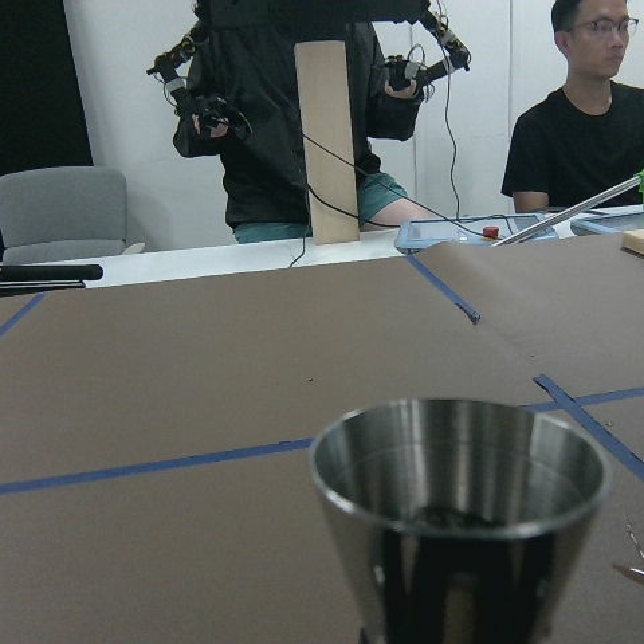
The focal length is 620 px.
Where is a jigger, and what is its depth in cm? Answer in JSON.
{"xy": [462, 503], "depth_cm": 20.5}
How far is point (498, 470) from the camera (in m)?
0.206
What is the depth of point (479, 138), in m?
2.653
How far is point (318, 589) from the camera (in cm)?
23.9
